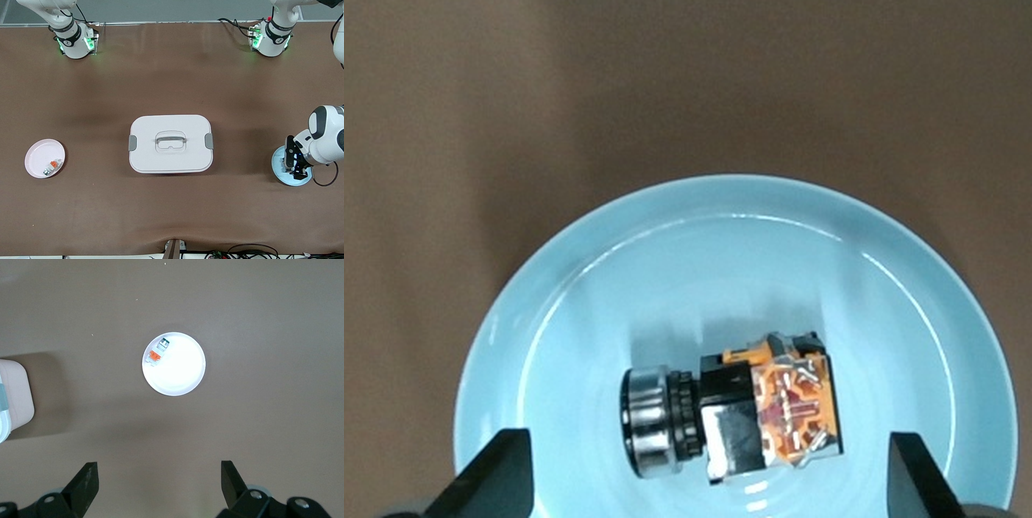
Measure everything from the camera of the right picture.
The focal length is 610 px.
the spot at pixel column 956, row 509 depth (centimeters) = 11.4
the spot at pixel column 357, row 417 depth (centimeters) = 23.0
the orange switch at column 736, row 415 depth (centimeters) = 18.7
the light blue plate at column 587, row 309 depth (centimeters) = 21.1
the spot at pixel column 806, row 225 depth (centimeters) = 19.9
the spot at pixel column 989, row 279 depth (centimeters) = 20.2
